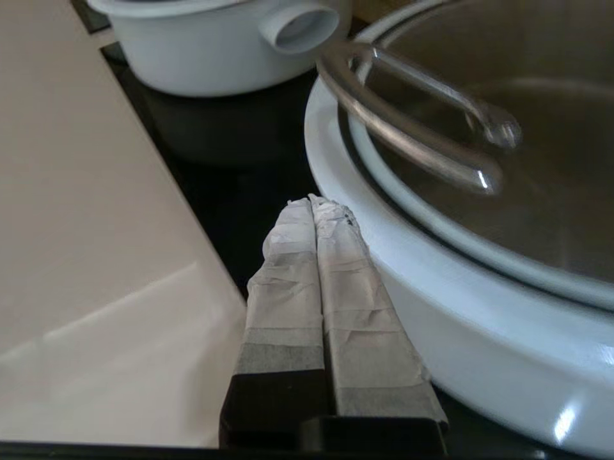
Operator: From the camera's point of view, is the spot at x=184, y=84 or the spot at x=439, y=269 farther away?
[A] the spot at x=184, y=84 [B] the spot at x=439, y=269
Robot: [A] the spot at x=184, y=84
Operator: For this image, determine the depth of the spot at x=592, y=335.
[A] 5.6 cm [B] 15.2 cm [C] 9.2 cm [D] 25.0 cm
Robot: [B] 15.2 cm
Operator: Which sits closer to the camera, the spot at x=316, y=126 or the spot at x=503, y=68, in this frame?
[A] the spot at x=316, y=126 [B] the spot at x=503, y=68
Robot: [A] the spot at x=316, y=126
